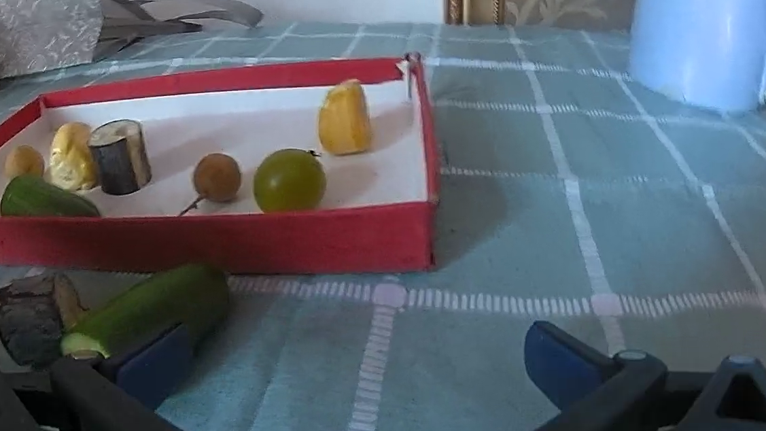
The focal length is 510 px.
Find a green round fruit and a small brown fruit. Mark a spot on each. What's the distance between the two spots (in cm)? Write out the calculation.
Green round fruit: pixel (289, 181), depth ≈ 23.7 cm
Small brown fruit: pixel (215, 177), depth ≈ 25.9 cm
Offset across the image ≈ 4.2 cm
Depth offset = 25.9 - 23.7 = 2.2 cm
Straight-line distance = sqrt(offset across the image^2 + depth offset^2) = sqrt(4.2^2 + 2.2^2) = 4.7 cm
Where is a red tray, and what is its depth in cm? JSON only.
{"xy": [170, 239], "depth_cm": 20.5}
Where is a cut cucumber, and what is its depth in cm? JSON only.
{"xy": [43, 199], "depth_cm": 22.5}
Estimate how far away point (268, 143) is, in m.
0.324
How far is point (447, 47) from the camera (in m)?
0.519
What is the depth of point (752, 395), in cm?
6.3
